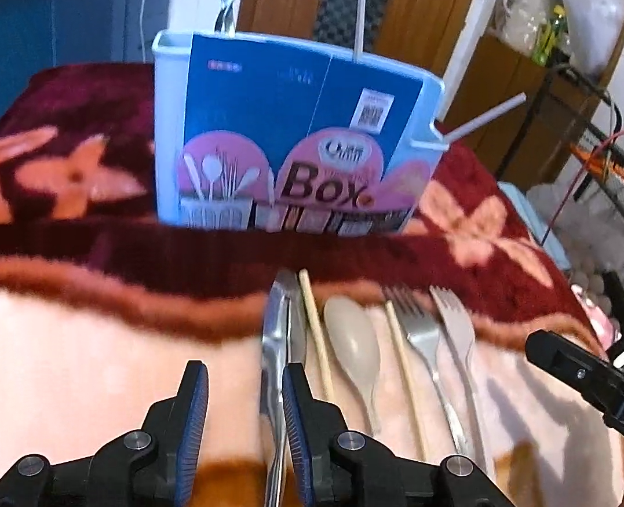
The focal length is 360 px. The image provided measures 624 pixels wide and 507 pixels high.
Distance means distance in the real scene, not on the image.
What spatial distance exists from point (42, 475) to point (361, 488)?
0.07m

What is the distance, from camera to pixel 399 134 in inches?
7.77

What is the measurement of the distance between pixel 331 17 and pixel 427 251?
4.303 ft

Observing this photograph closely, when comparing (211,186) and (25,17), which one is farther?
(25,17)

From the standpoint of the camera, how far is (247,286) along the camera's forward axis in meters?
0.19

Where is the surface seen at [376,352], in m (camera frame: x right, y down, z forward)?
(0.035, 0.051, 0.180)

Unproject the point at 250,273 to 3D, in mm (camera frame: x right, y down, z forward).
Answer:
(-34, 11, 197)

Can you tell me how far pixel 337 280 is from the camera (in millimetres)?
214

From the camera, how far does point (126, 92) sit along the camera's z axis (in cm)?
32.2

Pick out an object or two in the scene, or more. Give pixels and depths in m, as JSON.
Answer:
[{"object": "chopstick", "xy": [314, 329], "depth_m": 0.179}, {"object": "box", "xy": [284, 131], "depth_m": 0.177}, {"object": "blanket", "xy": [36, 376], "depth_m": 0.119}]

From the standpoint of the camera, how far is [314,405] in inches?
3.65

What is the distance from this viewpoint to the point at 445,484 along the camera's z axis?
0.206ft

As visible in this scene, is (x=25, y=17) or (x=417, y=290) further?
(x=25, y=17)

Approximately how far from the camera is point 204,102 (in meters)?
0.16

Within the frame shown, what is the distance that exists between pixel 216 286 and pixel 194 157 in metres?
0.07

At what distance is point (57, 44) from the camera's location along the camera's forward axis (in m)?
0.58

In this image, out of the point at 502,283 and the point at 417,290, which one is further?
the point at 502,283

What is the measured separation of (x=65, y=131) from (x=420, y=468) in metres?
0.34
